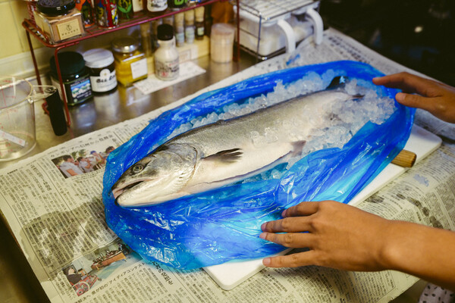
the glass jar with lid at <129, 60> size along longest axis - 0.4 feet.
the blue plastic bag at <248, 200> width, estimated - 1.0 feet.
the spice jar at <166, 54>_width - 0.2 feet.
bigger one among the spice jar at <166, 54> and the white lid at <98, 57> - The spice jar.
